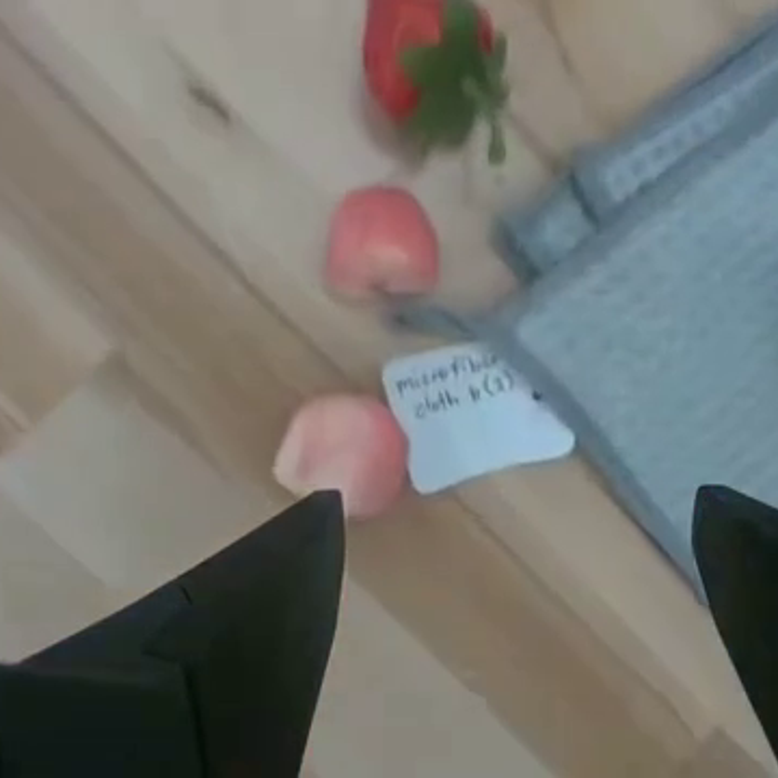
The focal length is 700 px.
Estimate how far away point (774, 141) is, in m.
0.191
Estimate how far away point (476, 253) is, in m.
0.188
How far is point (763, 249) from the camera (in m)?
0.192
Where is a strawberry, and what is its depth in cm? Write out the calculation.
Location: (435, 44)
Edges: (368, 82), (504, 82)
Apparent span = 504 - 368 = 136 px
Physical span: about 3.4 cm
Depth = focal length * physical span / apparent span = 700 * 3.4 / 136 = 17.5 cm
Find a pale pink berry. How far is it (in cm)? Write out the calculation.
Location: (344, 450)
Edges: (287, 427), (405, 475)
Apparent span = sqrt((405 - 287)^2 + (475 - 427)^2) = 127 px
Physical span: about 3.3 cm
Depth = focal length * physical span / apparent span = 700 * 3.3 / 127 = 18.2 cm
